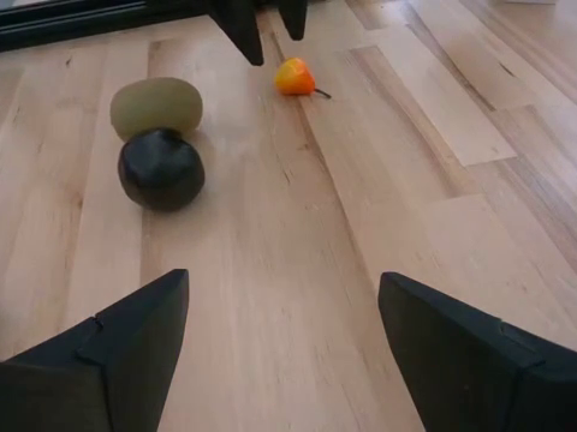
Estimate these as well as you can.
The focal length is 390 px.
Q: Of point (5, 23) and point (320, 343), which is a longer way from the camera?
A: point (5, 23)
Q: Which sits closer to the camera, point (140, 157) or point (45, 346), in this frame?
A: point (45, 346)
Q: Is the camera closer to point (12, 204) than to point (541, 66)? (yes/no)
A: yes
